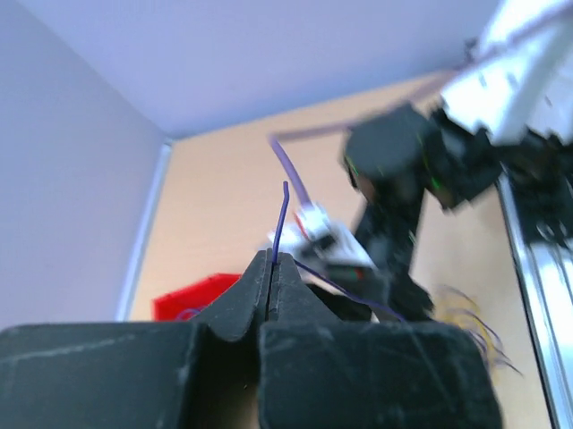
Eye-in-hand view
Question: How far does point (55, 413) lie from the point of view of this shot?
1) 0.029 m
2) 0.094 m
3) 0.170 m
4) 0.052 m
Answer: 1)

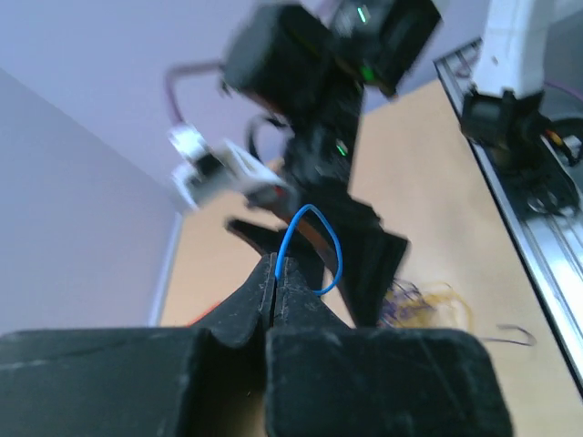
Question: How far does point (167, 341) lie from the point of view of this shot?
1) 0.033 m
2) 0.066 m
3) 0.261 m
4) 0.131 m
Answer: 1)

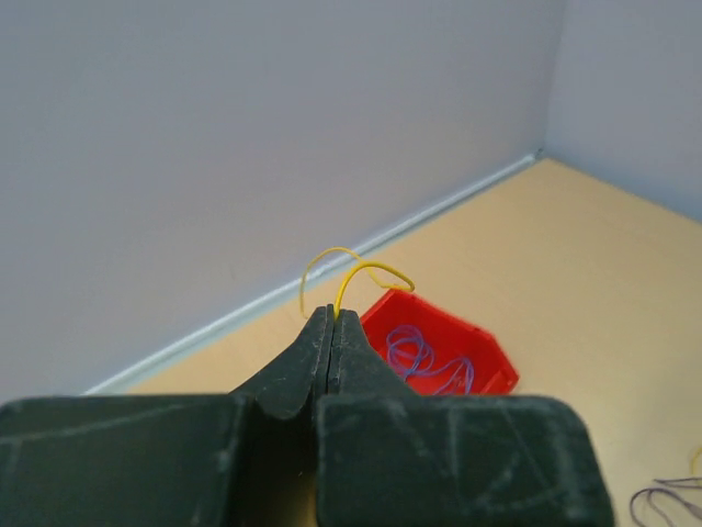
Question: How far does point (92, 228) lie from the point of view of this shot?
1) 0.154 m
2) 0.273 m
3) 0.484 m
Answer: 3)

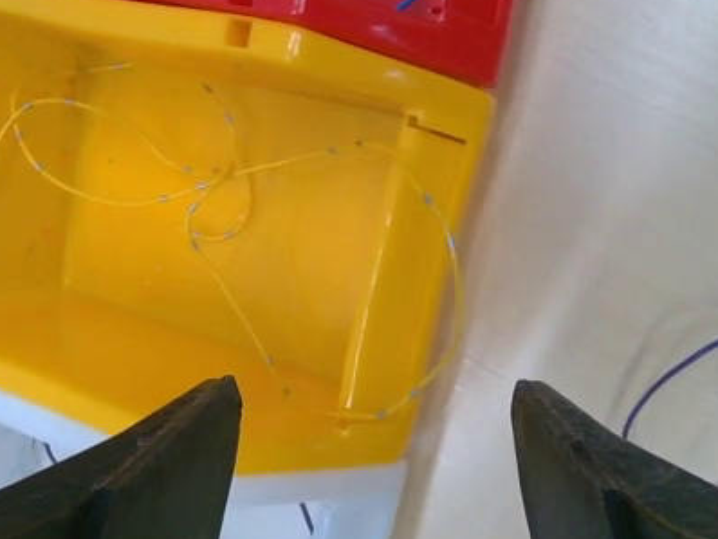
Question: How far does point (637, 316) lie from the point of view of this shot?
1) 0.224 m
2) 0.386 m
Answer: 1)

